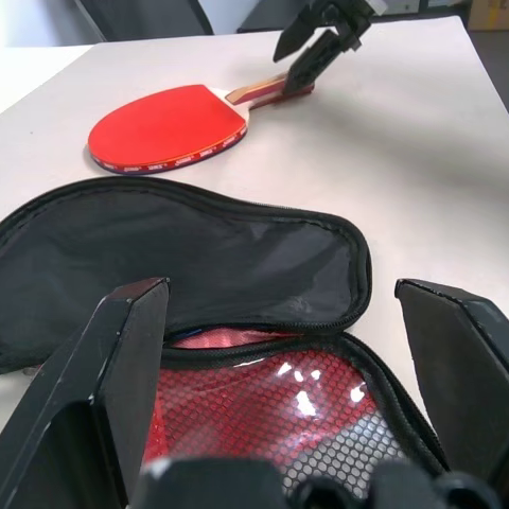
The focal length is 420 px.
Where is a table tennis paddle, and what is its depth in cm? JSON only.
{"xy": [176, 127], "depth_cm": 41.3}
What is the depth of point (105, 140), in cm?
41.8
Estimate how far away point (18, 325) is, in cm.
24.0
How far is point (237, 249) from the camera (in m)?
0.27
